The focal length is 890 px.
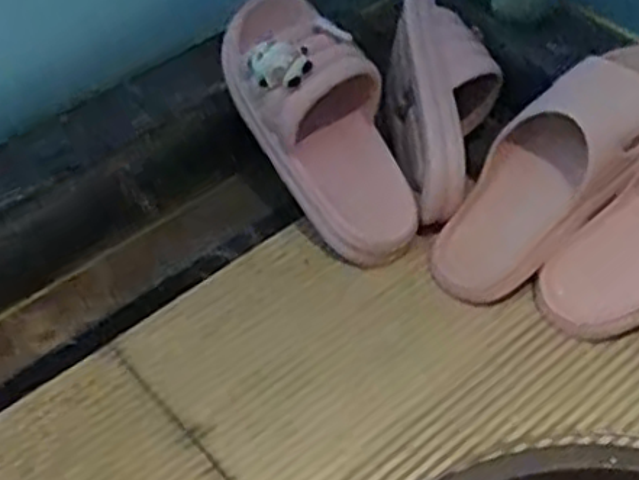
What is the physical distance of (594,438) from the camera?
0.441 meters

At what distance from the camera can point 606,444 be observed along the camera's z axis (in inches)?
17.23

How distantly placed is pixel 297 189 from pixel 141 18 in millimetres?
188

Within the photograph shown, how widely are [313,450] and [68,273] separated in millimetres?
258

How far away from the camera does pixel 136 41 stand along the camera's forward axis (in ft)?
2.393

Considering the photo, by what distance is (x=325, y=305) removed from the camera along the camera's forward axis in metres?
0.715

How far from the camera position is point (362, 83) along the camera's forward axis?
718mm

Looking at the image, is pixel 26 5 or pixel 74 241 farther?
pixel 74 241

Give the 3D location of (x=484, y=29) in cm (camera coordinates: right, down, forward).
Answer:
(15.3, -19.4, 83.1)

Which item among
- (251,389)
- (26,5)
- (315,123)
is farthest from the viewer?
(315,123)

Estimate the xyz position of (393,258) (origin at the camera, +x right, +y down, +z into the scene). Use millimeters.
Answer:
(62, 16, 744)

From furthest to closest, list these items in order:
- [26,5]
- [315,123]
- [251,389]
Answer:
[315,123], [251,389], [26,5]

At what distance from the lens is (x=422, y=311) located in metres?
0.711

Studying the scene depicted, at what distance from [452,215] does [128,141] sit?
278 mm

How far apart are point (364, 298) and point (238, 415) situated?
0.146 meters

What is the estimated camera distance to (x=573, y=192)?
2.311 ft

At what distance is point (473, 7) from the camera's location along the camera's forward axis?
2.715ft

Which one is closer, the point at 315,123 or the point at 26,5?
the point at 26,5

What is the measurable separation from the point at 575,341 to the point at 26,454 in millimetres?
419

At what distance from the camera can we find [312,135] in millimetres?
737

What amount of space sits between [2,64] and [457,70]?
374 millimetres

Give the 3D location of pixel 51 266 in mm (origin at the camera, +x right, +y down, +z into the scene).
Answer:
(-218, 21, 713)
